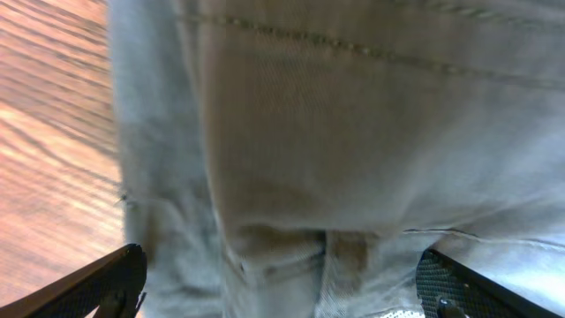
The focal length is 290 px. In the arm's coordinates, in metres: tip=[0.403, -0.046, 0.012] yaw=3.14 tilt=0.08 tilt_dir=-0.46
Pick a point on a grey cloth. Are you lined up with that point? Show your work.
Grey cloth: at (372, 107)
Spot straight below the gripper: (284, 233)
Gap right in the image ≈ 0.027 m
Gap up in the image ≈ 0.047 m
Image right, in the arm's axes = (cos(yaw), sin(yaw)) = (cos(3.14), sin(3.14)) = (-1.000, 0.002)
Image up, in the arm's axes = (-sin(yaw), cos(yaw)) = (-0.002, -1.000)
Move = gap right * image right + gap up * image up = 0.027 * (-1.000, 0.002) + 0.047 * (-0.002, -1.000) = (-0.027, -0.047) m
New position = tip + move = (0.403, -0.046) + (-0.027, -0.047) = (0.376, -0.093) m
Distance to move = sqrt((-0.027)^2 + (-0.047)^2) = 0.054 m
Lined up (within 0.02 m)? 0.054 >= 0.02, so no
